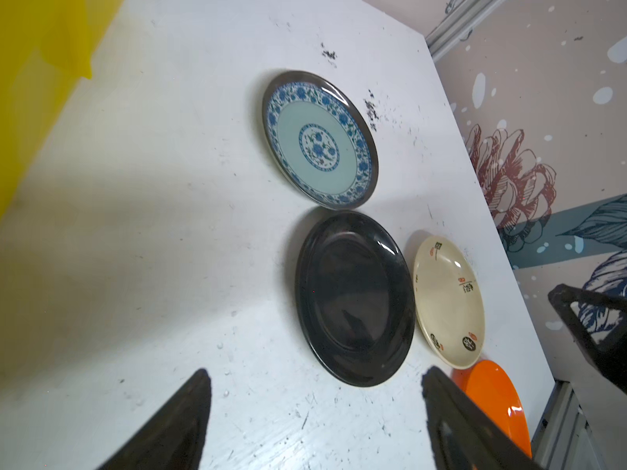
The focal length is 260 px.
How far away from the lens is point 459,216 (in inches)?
17.38

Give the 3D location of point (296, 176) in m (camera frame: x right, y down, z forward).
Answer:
(-0.016, -0.054, 0.258)

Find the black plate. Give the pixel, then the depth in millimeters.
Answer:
(353, 296), 260 millimeters

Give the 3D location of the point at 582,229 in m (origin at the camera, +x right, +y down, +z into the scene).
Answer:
(0.483, -0.010, 0.468)

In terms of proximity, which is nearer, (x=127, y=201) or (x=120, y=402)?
(x=120, y=402)

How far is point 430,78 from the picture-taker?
53.2 cm

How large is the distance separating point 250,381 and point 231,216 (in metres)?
0.12

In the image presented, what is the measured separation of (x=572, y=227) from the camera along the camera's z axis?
47.8 centimetres

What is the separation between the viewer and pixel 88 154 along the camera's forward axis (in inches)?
6.73

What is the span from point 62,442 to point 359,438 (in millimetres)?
201

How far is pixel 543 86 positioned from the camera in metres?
0.48

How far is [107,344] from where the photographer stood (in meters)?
0.15

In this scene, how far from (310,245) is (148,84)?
0.17 metres

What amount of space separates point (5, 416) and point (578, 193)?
719 mm

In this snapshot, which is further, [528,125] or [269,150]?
[528,125]

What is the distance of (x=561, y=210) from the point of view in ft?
1.59

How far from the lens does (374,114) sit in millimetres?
379

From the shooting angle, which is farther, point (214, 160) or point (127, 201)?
point (214, 160)
